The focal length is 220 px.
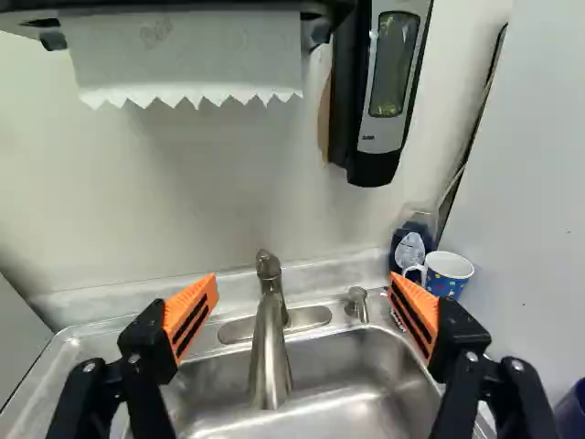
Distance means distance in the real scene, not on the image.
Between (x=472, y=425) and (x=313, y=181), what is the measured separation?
42.4 cm

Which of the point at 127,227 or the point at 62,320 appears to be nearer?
the point at 127,227

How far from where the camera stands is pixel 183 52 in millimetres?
184

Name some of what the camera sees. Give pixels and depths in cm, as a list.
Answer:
- tap (271, 358): 24.6 cm
- mug (449, 273): 44.0 cm
- dark blue bottle (411, 245): 49.9 cm

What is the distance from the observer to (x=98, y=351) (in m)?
0.468

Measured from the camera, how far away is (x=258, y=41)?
19.0cm

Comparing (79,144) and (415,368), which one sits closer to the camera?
(79,144)

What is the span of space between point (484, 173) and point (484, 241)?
0.432ft

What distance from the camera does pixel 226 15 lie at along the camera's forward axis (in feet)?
0.578

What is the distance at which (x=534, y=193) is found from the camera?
0.330 m

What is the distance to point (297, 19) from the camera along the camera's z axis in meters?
0.187

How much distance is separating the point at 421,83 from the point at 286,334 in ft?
1.864

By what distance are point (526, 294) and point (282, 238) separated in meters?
0.459

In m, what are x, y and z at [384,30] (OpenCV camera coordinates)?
(0.108, -0.258, 0.278)

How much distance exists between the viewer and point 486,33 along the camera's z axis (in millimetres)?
366

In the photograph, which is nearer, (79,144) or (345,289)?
(79,144)

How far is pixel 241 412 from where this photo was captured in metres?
0.505

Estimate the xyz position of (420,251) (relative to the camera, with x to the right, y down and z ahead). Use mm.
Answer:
(272, 52, 498)
